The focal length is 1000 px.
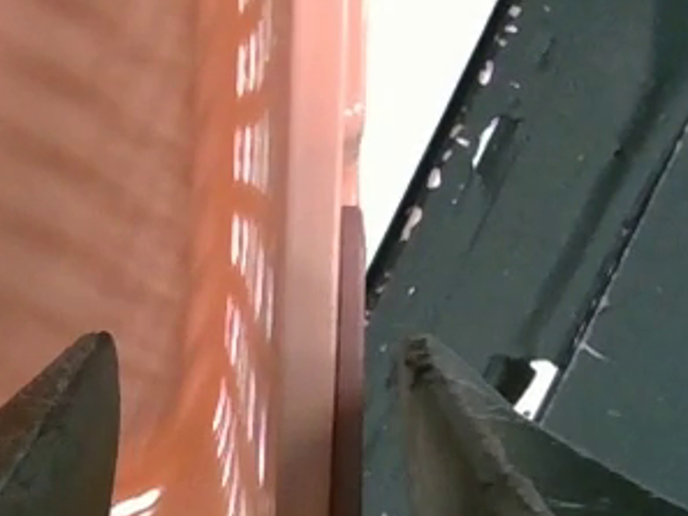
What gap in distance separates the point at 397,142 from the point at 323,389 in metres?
0.18

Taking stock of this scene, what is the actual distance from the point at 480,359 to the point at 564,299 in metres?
0.03

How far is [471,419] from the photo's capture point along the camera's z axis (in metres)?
0.11

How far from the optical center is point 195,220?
285mm

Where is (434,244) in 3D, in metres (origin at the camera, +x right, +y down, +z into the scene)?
(0.026, -0.004, 0.292)

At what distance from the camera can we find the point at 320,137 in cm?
11.7

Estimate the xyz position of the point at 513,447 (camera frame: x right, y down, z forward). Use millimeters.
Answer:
(16, 19, 100)

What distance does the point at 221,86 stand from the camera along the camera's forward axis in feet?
0.91

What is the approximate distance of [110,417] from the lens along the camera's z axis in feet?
0.44

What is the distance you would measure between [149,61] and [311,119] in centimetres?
17.5

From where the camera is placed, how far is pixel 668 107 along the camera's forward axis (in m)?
0.29

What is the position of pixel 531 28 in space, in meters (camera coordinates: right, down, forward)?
(0.053, -0.066, 0.288)

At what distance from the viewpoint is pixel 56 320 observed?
284 millimetres

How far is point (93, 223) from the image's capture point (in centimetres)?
28.3

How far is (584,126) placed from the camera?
0.29 m

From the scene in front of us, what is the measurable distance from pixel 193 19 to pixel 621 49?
12.3 centimetres

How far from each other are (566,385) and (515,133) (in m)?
0.08
